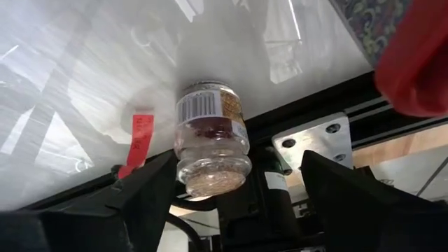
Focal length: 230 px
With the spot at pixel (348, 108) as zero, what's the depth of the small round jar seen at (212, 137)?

Something like -2.6 cm.

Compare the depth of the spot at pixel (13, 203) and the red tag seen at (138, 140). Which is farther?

It would be the spot at pixel (13, 203).

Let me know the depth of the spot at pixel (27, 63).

Roughly 11.1 cm from the viewpoint.

